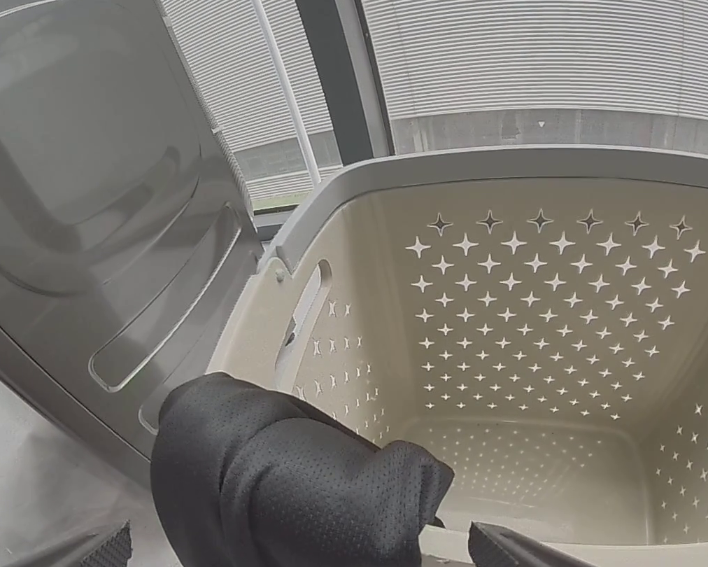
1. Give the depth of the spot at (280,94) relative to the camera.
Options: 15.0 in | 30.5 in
30.5 in
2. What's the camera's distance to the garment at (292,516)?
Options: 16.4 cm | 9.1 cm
9.1 cm
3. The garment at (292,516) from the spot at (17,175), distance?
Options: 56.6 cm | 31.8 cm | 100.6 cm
31.8 cm
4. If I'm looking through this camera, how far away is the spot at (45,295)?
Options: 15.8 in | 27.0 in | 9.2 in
9.2 in
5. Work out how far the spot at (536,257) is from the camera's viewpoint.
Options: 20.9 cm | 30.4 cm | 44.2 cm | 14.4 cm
30.4 cm
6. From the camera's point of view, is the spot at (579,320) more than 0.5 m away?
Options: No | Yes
No
